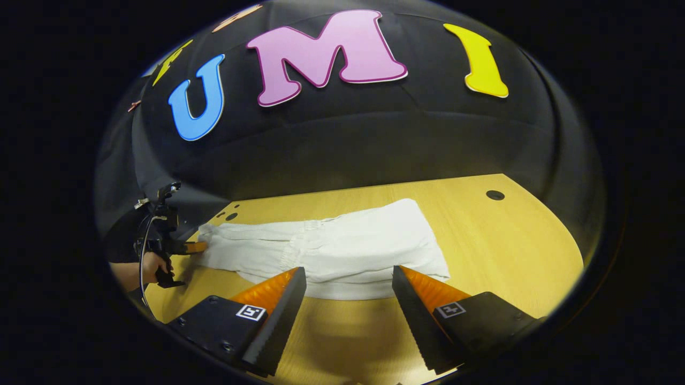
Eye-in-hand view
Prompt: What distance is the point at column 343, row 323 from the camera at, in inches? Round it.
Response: 7

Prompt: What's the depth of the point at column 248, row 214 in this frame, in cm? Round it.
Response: 55

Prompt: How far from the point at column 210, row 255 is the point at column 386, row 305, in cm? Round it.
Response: 49

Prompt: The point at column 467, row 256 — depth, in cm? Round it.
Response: 21

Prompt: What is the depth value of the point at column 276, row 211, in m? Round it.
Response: 0.52

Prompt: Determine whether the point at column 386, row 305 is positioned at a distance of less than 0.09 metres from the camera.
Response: no

